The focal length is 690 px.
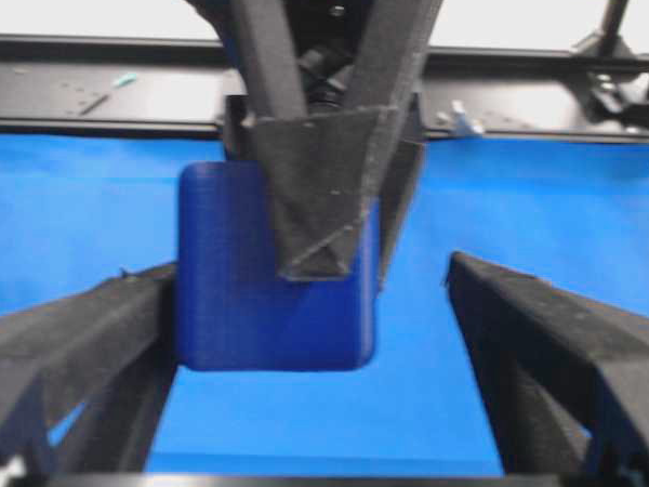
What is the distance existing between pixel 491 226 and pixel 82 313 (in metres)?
0.495

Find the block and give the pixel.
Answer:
(267, 301)

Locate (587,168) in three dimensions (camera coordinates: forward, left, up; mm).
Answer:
(621, -237, 68)

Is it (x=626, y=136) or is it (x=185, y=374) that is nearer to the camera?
(x=185, y=374)

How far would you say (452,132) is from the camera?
642 mm

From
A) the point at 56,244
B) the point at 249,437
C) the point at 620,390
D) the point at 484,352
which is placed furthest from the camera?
the point at 56,244

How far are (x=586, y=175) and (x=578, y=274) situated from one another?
0.125 meters

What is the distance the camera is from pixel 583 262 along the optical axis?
54.8cm

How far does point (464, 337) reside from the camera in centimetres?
15.4

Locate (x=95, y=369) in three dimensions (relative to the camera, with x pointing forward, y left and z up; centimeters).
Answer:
(10.8, 3.6, -2.0)

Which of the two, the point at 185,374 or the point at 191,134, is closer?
the point at 185,374

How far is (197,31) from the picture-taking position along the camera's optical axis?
32.10 inches

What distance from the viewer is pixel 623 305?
0.514m

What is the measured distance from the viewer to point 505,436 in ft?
0.423

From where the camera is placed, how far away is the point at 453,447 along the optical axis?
0.424m

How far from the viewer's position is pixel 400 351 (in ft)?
1.572

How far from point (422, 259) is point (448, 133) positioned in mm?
156

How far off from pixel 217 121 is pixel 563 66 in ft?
1.296
